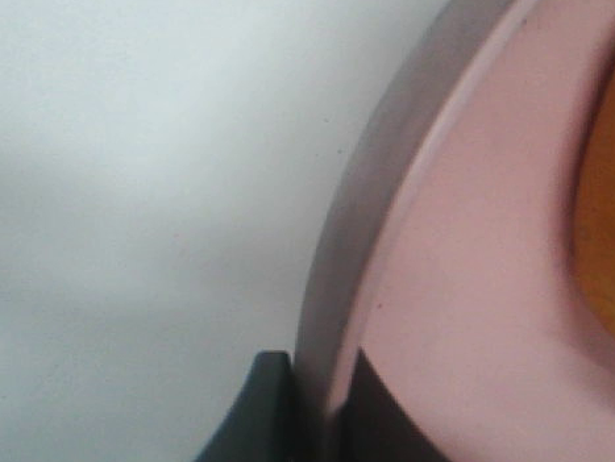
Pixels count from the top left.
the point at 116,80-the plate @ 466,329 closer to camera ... The plate @ 466,329
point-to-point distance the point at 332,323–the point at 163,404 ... 0.121 m
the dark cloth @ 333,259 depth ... Not found
